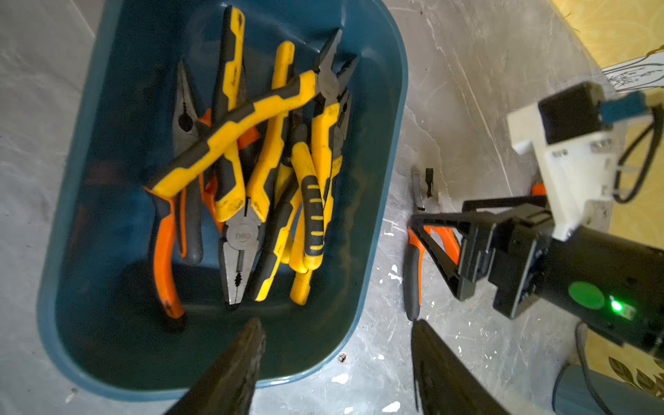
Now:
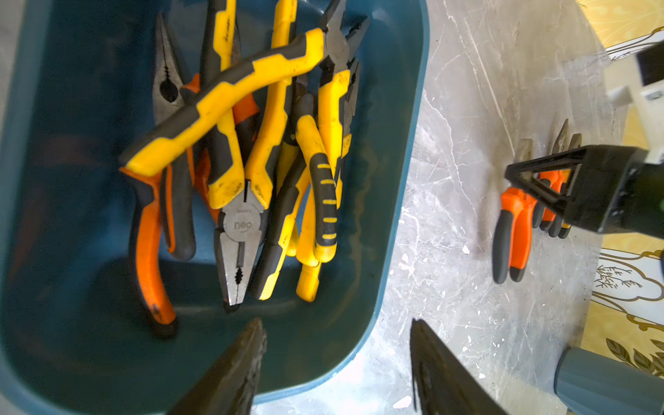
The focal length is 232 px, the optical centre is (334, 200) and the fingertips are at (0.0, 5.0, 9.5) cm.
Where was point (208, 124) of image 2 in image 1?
[216, 155]
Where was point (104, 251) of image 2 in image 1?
[129, 254]
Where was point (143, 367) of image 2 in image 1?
[156, 353]
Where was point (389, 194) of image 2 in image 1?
[372, 210]
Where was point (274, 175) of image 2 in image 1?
[272, 192]
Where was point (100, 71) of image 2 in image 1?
[133, 109]
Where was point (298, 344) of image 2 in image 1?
[290, 342]
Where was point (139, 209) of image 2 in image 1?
[158, 220]
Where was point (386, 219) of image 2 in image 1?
[369, 233]
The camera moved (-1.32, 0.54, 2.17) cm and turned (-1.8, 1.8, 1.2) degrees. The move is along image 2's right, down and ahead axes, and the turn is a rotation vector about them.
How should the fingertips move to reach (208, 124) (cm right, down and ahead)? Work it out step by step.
Match in image 1: (216, 155)
Lens distortion: small
With the camera's turn undone = (216, 155) rotated by (1.8, -1.8, -1.2) degrees = (205, 149)
Disparity in y = 149 − 124 = 25 px
Pixels from centre = 149 − 200 = -51 px
Depth = (focal length × move down − pixels from centre × move ahead) / disparity = (232 × 0.54 − (-51) × 2.17) / 25 = (125.28 − (-110.67)) / 25 = 235.95 / 25 = 9.4 cm
Right of the camera ≈ -5.1 cm
Down from the camera ≈ -2.9 cm
Offset = (right, down, depth) − fingertips = (-5.1, -2.9, 9.4) − (0.0, 5.0, 9.5) = (-5.1, -7.9, -0.1) cm
Between the fingers? no
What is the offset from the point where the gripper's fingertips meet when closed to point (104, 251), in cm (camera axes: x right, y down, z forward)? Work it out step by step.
Match in image 1: (129, 254)
Lens distortion: small
With the camera's turn undone = (129, 254) rotated by (1.8, -1.8, -1.2) degrees = (118, 252)
Disparity in x = 118 − 104 = 14 px
Pixels from centre = 118 − 334 = -216 px
Depth = (focal length × move right − pixels from centre × move ahead) / disparity = (232 × (-1.32) − (-216) × 2.17) / 14 = (-306.24 − (-468.72)) / 14 = 162.48 / 14 = 11.6 cm
Right of the camera ≈ -11.5 cm
Down from the camera ≈ 2.4 cm
Offset = (right, down, depth) − fingertips = (-11.5, 2.4, 11.6) − (0.0, 5.0, 9.5) = (-11.5, -2.6, 2.1) cm
Between the fingers? no
